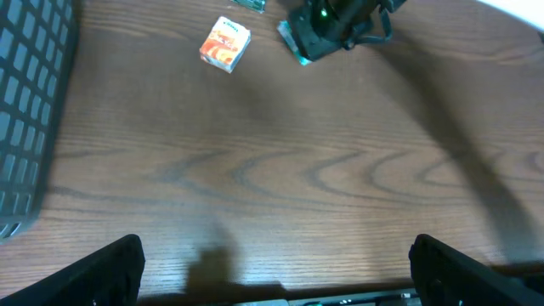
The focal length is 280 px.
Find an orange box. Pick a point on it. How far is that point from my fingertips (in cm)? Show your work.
Where the fingertips would meet: at (270, 251), depth ≈ 9.5 cm
Orange box: at (223, 47), depth ≈ 41.4 cm
Ahead = object depth - fingertip depth = 41.4 - 9.5 = 31.9 cm
Right of the fingertips ≈ -7.4 cm
Down from the fingertips ≈ -19.4 cm
Distance = sqrt(ahead^2 + right^2 + down^2) = sqrt(31.9^2 + (-7.4)^2 + (-19.4)^2) = 38.1 cm
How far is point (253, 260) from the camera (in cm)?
38.8
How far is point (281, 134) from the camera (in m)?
0.43
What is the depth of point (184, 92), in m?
0.42
